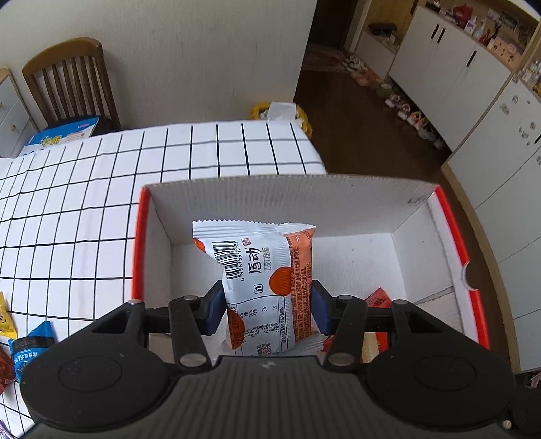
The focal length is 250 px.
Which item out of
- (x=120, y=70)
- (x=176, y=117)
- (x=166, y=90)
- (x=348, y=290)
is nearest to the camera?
(x=348, y=290)

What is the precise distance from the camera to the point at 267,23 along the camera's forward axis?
2.389 ft

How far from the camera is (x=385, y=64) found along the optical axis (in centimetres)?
177.7

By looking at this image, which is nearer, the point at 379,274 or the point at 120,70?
the point at 379,274

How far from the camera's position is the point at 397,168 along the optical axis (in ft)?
4.791

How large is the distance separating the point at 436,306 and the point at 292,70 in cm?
106.0

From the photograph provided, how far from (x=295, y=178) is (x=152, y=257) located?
4.87 inches

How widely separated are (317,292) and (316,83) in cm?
210.6

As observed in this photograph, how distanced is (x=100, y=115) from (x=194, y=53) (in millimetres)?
443

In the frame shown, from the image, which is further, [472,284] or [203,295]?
[472,284]

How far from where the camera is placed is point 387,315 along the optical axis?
0.083 meters

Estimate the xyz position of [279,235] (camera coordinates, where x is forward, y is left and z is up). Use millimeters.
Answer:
(127, -6, -5)

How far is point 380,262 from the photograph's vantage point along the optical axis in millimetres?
283

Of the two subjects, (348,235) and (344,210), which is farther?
(348,235)

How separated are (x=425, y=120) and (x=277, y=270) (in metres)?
2.111

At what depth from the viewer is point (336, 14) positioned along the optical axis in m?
1.847

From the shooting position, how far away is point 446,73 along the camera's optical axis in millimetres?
1194

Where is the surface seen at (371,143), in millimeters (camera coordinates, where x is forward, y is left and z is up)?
(1531, -692, 544)

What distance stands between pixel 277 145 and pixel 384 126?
1.700m

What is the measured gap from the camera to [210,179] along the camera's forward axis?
178 mm

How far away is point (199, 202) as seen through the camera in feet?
0.647

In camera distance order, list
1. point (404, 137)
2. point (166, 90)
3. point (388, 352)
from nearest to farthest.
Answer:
point (388, 352) → point (166, 90) → point (404, 137)

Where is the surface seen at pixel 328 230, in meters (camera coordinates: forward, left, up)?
(0.274, -0.067, -0.006)
